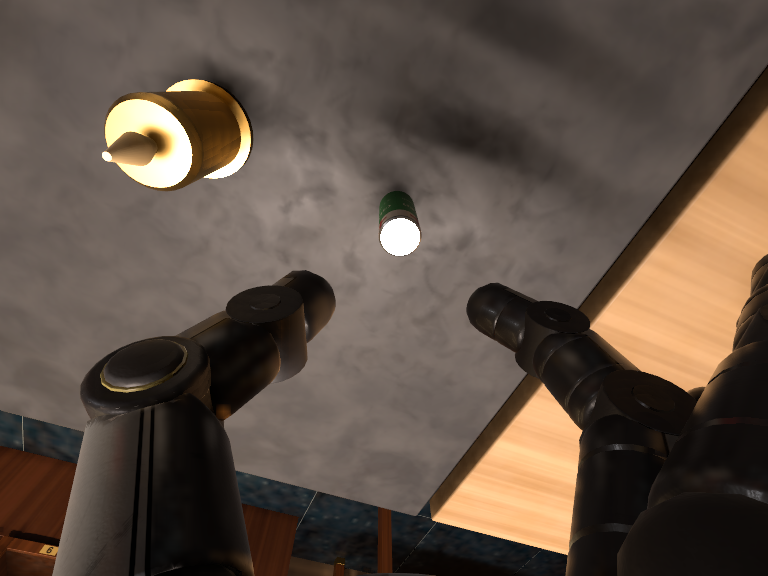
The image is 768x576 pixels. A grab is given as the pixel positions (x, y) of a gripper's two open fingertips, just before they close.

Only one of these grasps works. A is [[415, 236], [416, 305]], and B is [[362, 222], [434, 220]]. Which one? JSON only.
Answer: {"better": "B", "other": "finger_hits_object"}

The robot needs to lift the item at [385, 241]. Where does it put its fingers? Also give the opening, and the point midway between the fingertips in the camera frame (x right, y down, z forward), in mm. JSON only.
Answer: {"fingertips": [[363, 225], [433, 216]], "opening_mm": 47, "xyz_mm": [10, -45, 254]}

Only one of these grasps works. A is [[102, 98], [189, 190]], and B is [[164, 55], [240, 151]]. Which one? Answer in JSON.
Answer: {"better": "A", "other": "slips"}

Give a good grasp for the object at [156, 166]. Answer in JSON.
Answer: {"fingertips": [[111, 80], [180, 203]]}

